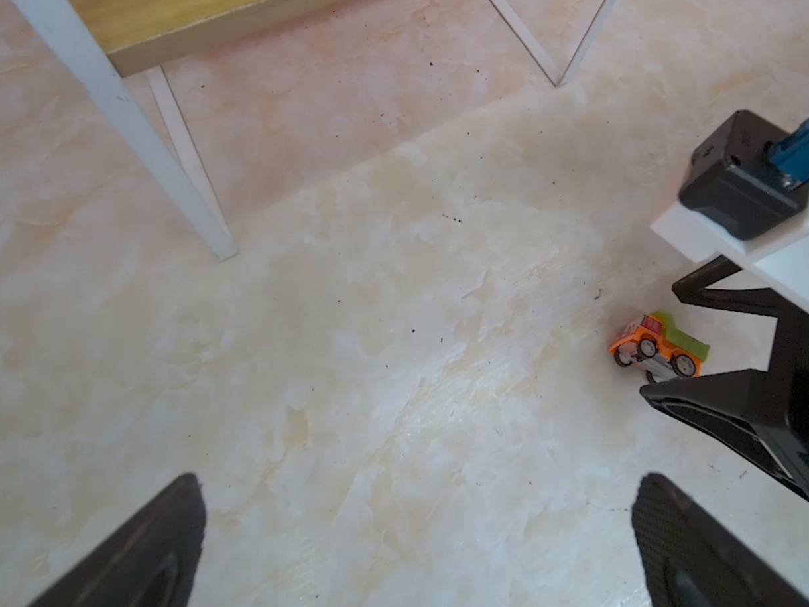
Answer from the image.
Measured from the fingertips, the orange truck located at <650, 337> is 0.22 meters away.
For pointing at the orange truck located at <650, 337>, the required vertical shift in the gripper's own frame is down.
